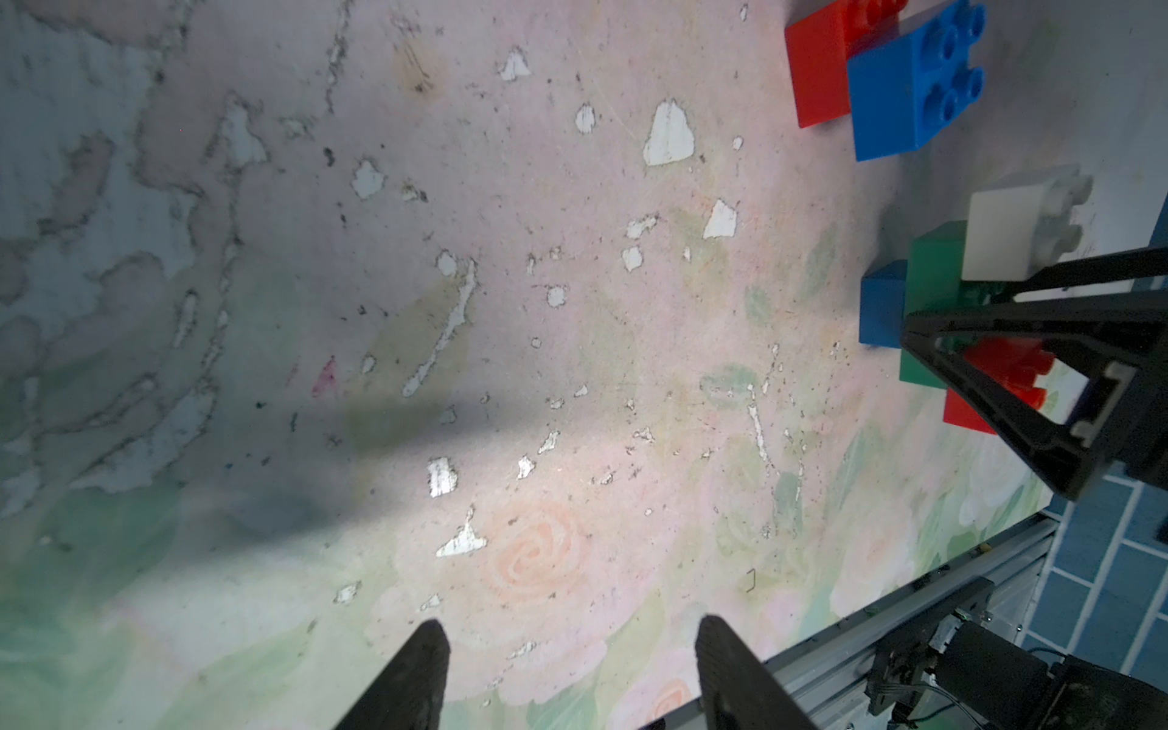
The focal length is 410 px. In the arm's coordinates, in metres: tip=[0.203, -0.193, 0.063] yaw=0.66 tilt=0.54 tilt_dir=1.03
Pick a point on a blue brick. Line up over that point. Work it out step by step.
Blue brick: at (914, 84)
Spot straight below the gripper: (499, 513)
Offset right in the image ≈ 0.125 m
Offset up in the image ≈ 0.123 m
Image right, in the arm's axes = (cos(yaw), sin(yaw)) = (cos(0.66), sin(0.66)) = (0.790, 0.613)
Image up, in the arm's axes = (-sin(yaw), cos(yaw)) = (-0.613, 0.790)
Move = offset right × image right + offset up × image up = 0.125 × (0.790, 0.613) + 0.123 × (-0.613, 0.790) = (0.023, 0.174) m
New position = tip + move = (0.203, -0.193) + (0.023, 0.174) = (0.226, -0.019) m
Distance to move = √(0.023² + 0.174²) = 0.176 m
Lined up before moving (within 0.02 m)? 0.176 ≥ 0.02, so no
